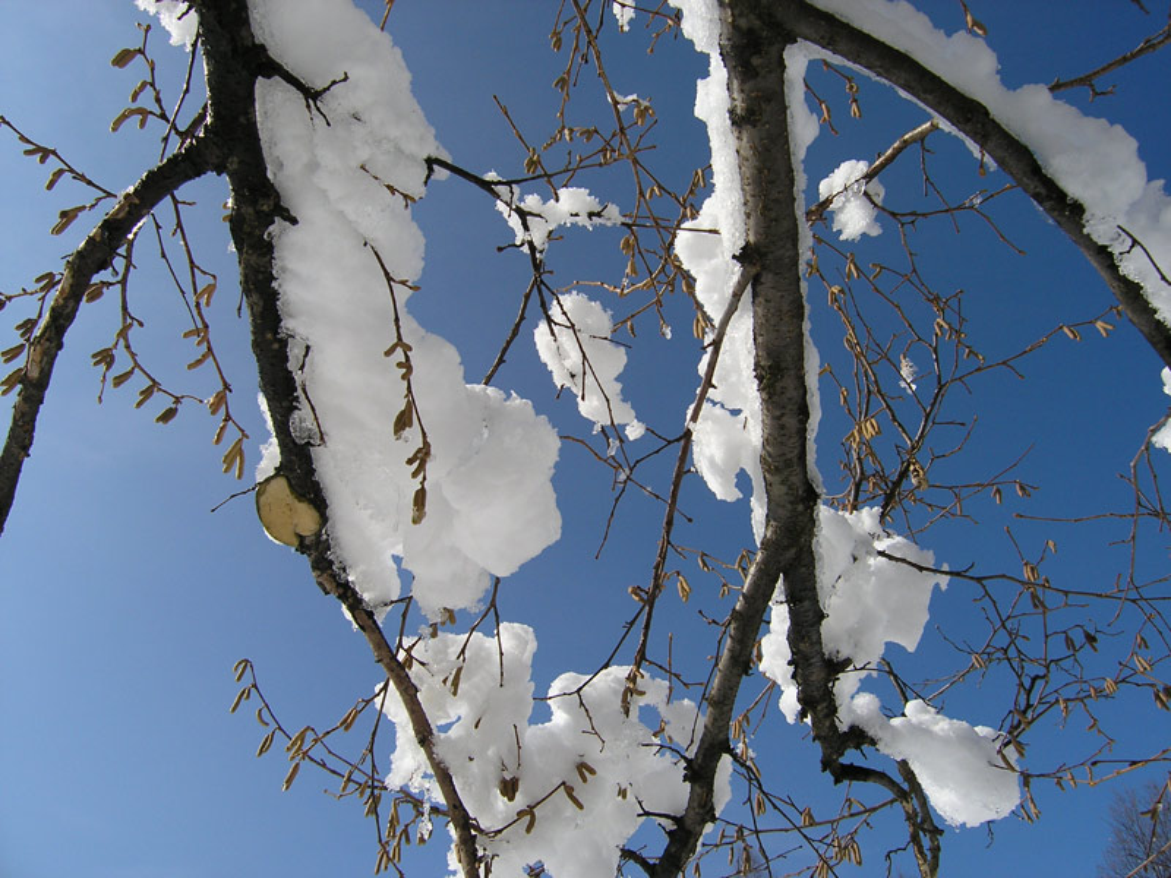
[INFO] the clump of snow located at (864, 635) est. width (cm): 19.5
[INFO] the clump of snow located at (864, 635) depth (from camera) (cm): 72.5
